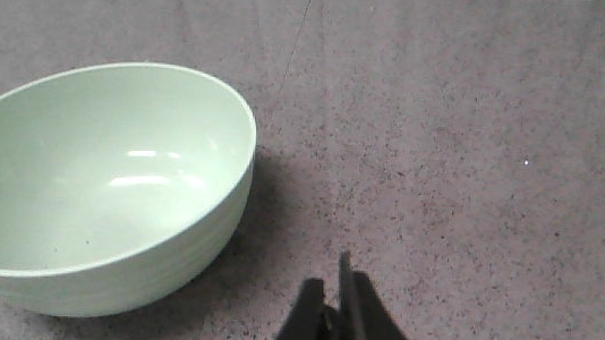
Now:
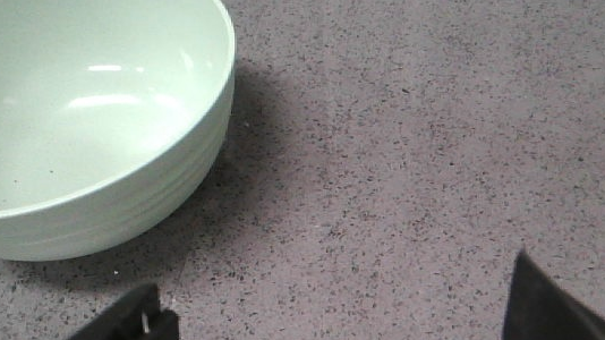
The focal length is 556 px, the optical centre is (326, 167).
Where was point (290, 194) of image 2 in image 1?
[299, 262]
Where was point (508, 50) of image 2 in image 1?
[490, 140]
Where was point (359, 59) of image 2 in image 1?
[360, 146]
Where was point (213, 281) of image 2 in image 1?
[229, 339]
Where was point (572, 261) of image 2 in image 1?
[551, 323]
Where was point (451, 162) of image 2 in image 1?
[442, 236]
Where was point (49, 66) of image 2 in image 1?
[91, 151]
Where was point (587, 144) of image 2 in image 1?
[562, 221]
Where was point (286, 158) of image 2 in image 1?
[295, 231]
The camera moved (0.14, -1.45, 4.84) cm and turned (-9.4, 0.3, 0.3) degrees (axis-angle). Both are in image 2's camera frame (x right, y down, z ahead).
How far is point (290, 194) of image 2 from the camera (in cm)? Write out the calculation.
In image 1: (299, 262)
Lens distortion: small
Corrected for the turn = (299, 262) rotated by (9.4, -0.3, -0.3) degrees = (297, 170)
Parallax in y = 170 - 194 = -24 px
Pixels from centre = 170 - 167 = 3 px
Depth = (focal length * move down - pixels from centre * move ahead) / parallax = (556 * (-1.45) - 3 * 4.84) / (-24) = (-806.2 - 14.52) / (-24) = -820.72 / (-24) = 34.2 cm
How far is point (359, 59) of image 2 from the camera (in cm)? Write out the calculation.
In image 1: (360, 146)
Lens distortion: small
Corrected for the turn = (360, 146) rotated by (9.4, -0.3, -0.3) degrees = (357, 53)
Parallax in y = 53 - 59 = -6 px, too small to triangulate
Depth by eye ≈ 42.9 cm
